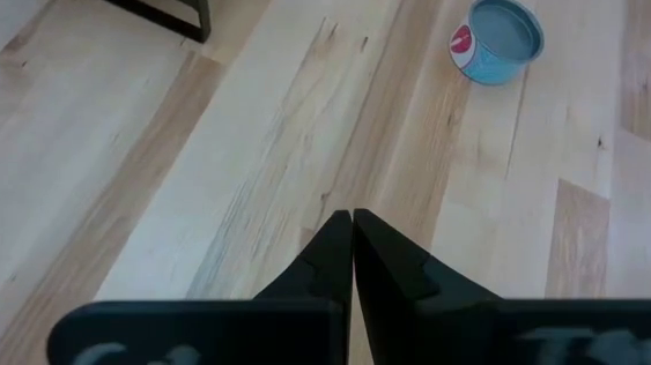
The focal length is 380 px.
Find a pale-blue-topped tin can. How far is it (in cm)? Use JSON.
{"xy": [496, 42], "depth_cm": 29.3}
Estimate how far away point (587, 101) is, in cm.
32.6
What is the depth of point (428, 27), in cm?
31.9
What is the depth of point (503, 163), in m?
0.285
